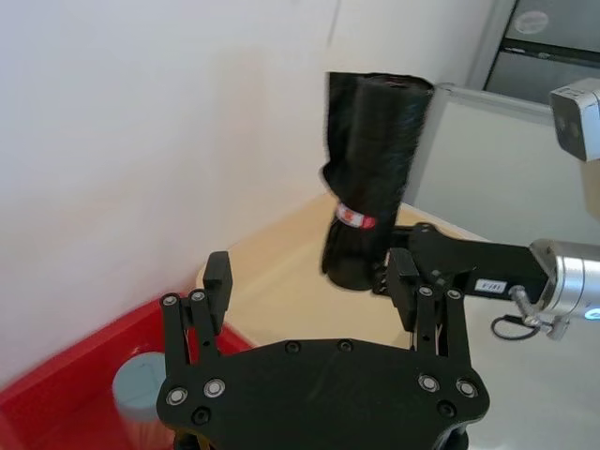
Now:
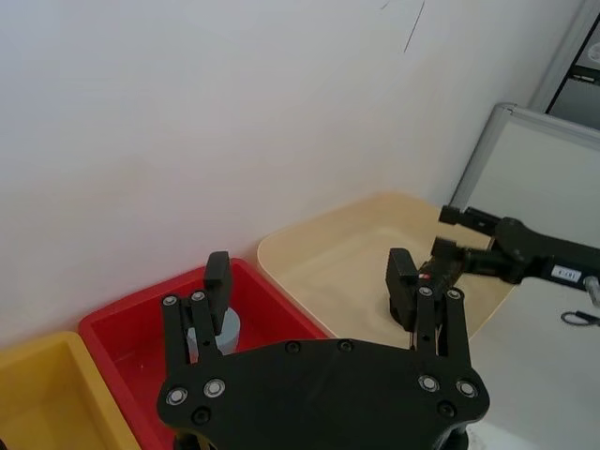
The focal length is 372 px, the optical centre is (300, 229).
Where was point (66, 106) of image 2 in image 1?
out of view
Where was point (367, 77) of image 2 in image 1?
[291, 77]
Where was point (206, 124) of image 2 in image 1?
[104, 157]
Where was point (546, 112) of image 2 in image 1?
[484, 86]
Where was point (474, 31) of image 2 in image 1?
[401, 14]
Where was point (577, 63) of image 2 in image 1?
[506, 35]
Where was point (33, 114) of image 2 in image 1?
out of view
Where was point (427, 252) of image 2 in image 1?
hidden
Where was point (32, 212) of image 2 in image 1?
out of view
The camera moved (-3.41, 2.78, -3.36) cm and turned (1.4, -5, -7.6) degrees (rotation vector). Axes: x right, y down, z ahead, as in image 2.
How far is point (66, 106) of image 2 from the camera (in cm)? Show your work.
Same point in image 1: out of view, so can't triangulate
Depth by eye ≈ 25.0 cm
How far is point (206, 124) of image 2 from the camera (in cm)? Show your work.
Same point in image 1: (104, 157)
Lens distortion: small
With the camera's turn undone = (104, 157) rotated by (-1.4, 5, 7.6) degrees = (154, 147)
Disparity in x = 154 − 206 = -52 px
Pixels from centre = 154 − 300 = -146 px
Depth = (focal length × move right − pixels from centre × move ahead) / disparity = (372 × (-3.41) − (-146) × (-3.36)) / (-52) = (-1268.52 − 490.56) / (-52) = -1759.08 / (-52) = 33.8 cm
